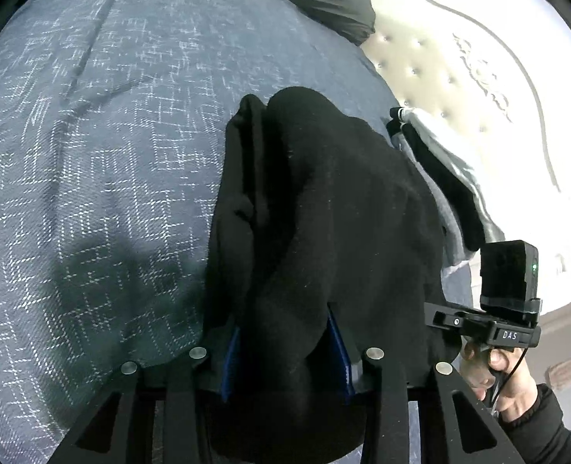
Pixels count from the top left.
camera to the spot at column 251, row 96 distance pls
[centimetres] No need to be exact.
It's 16 centimetres away.
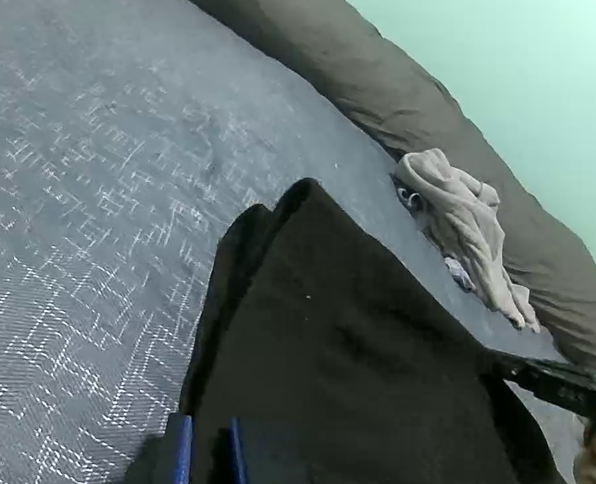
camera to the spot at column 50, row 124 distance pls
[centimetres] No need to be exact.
It's 19 centimetres away.
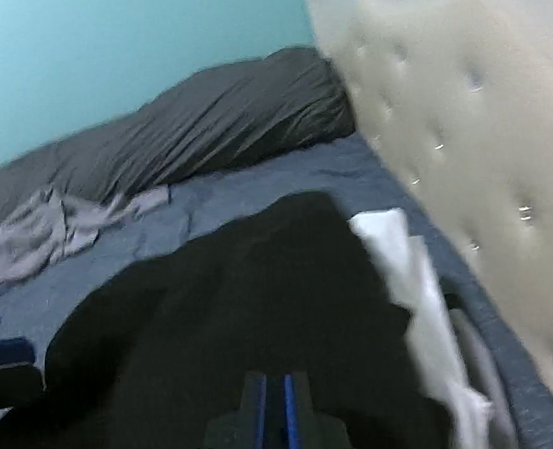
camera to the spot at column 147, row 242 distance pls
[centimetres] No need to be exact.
It's 77 centimetres away.
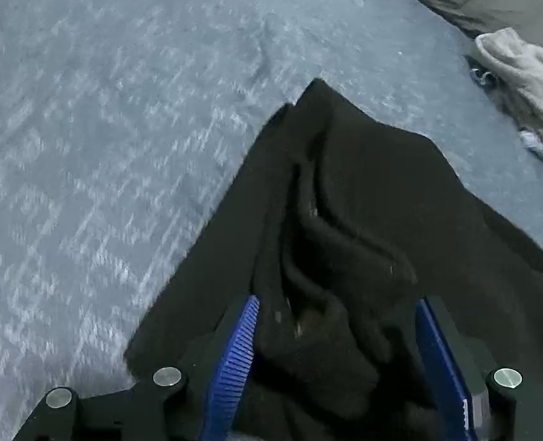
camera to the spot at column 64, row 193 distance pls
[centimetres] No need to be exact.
It's 17 centimetres away.
